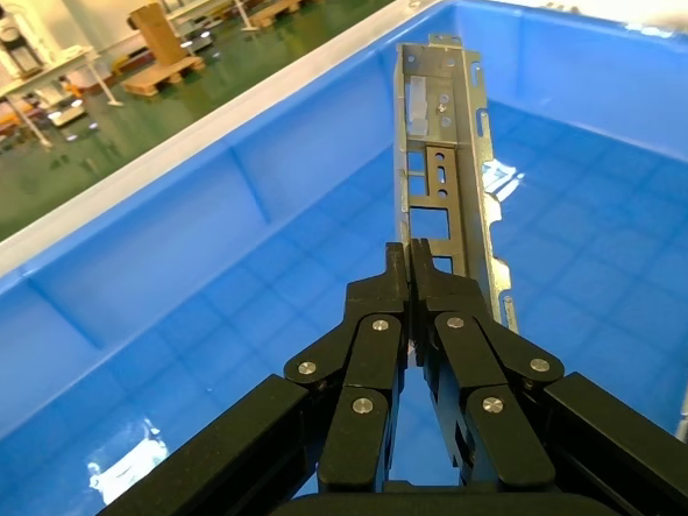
How far from the camera would you say the spot at (13, 70) is? Roughly is fine.
Depth: 4.39 metres.
How far from the camera would you say the spot at (224, 308) is? Roughly is fine.
Depth: 0.30 metres.
How far from the camera would you say the spot at (503, 80) is? Roughly is fine.
Depth: 0.36 metres.
How far from the camera would you say the spot at (224, 357) is? Roughly is fine.
Depth: 0.28 metres.
